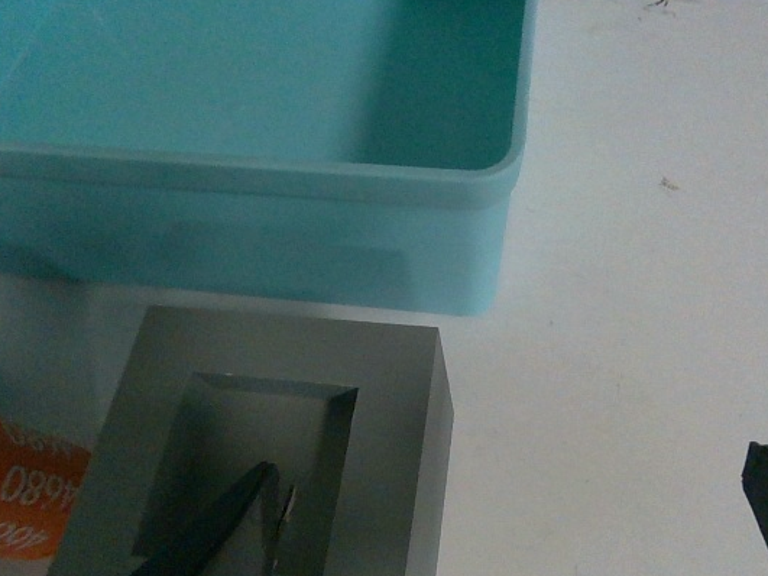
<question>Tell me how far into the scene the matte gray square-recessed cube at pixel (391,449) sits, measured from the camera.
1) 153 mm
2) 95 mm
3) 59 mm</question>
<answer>1</answer>
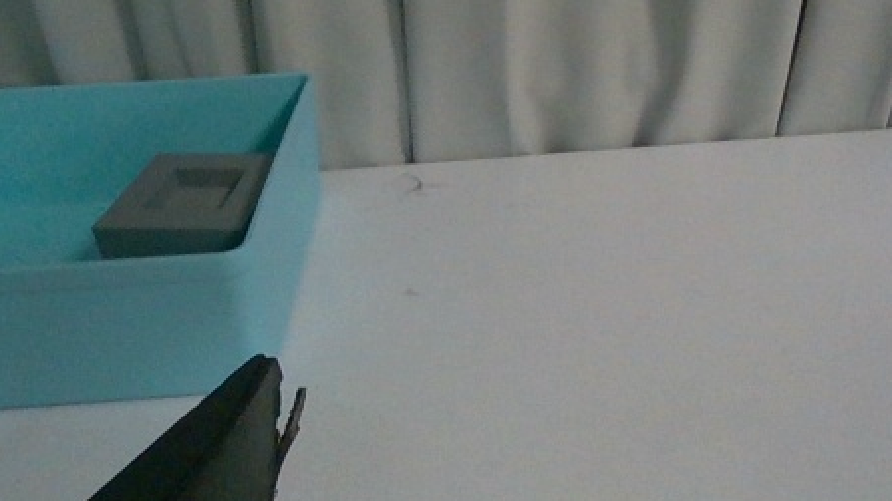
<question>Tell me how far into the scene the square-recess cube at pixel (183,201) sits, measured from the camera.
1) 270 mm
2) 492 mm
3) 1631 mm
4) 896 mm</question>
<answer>2</answer>
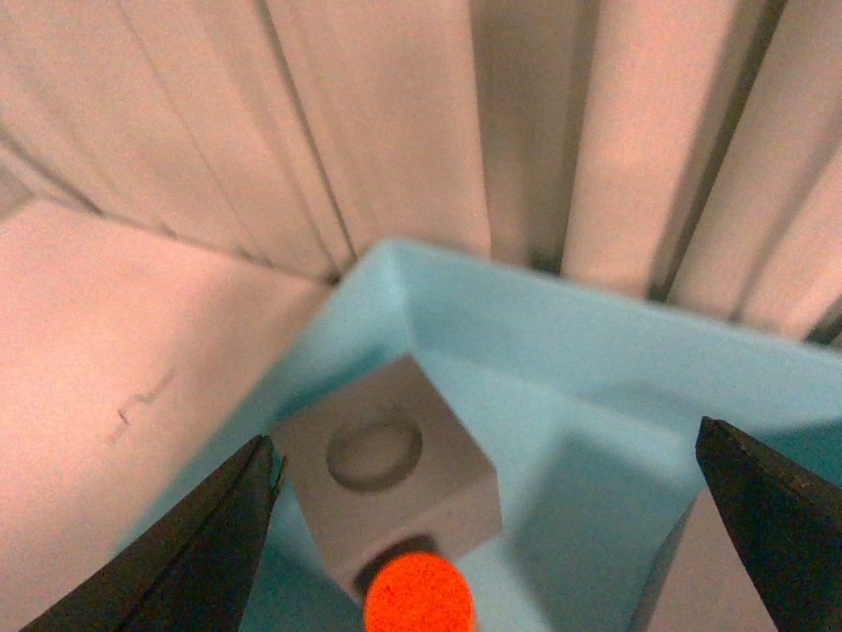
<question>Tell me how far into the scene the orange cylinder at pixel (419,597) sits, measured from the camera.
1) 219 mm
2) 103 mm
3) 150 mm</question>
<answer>1</answer>
